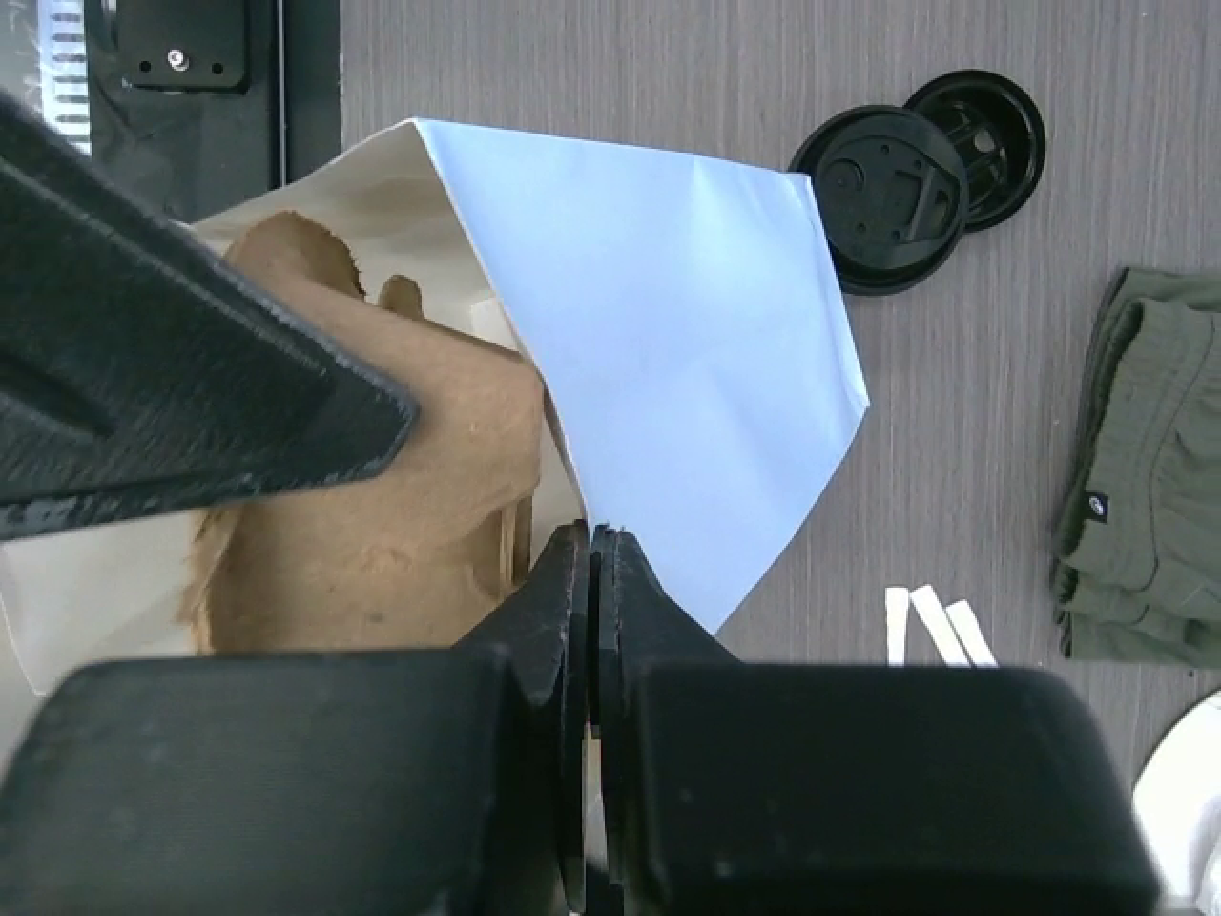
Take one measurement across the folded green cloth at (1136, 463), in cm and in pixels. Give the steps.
Actual size ≈ 24.3 cm
Edges: (1136, 268), (1136, 661)
Size in the image = 661 − 268 = 393 px
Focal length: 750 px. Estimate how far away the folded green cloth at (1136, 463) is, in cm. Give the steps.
Depth = focal length × actual size ÷ size in the image = 750 × 24.3 ÷ 393 = 46.4 cm
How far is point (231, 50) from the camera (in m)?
0.418
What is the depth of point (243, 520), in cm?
11.4
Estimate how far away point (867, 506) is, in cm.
46.3
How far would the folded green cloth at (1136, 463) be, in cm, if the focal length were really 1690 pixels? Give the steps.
Depth = focal length × actual size ÷ size in the image = 1690 × 24.3 ÷ 393 = 104.5 cm
